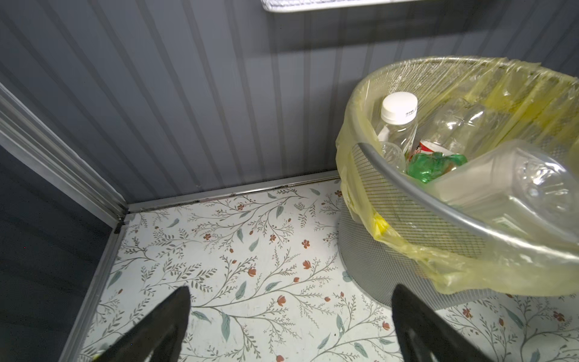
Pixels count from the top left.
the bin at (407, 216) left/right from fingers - right 9.5 cm
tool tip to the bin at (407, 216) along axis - 7.2 cm
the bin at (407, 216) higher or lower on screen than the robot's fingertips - higher
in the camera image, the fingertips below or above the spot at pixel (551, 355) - above
